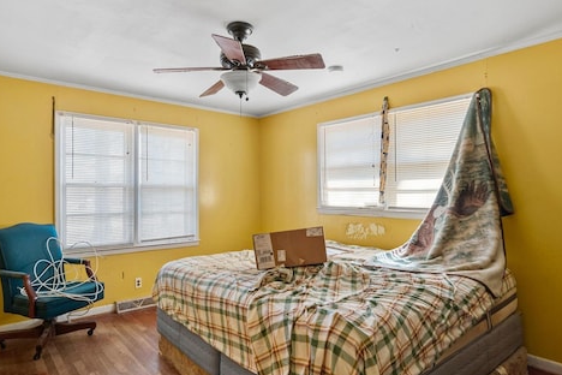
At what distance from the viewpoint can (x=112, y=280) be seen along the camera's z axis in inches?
148

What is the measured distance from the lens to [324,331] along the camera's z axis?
149cm

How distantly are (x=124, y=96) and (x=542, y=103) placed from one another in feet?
13.1

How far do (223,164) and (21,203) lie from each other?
242cm

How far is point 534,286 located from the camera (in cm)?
282

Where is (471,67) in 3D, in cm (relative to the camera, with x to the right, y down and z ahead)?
(165, -104, 320)

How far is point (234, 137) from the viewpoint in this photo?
16.4ft

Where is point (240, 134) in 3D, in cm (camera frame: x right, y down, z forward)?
(-60, -77, 506)

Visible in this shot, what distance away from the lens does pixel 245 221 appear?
5068mm

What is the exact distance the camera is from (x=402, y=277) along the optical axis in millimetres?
2311

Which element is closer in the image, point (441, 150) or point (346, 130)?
point (441, 150)

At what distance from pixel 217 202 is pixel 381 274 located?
2.86 m

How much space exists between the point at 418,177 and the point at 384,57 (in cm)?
117

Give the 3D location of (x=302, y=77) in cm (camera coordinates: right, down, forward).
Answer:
(20, -113, 363)

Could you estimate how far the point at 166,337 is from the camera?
2648mm

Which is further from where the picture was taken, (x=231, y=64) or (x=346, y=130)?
(x=346, y=130)

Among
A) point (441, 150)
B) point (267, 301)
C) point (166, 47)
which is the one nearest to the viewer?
point (267, 301)

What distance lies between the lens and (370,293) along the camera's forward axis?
6.41 ft

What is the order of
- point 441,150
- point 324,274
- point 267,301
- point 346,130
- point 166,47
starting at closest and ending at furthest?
1. point 267,301
2. point 324,274
3. point 166,47
4. point 441,150
5. point 346,130

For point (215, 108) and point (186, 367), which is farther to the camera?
point (215, 108)

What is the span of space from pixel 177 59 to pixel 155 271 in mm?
2484

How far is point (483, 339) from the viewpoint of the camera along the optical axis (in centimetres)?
223

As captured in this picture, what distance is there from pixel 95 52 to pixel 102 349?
2531 mm
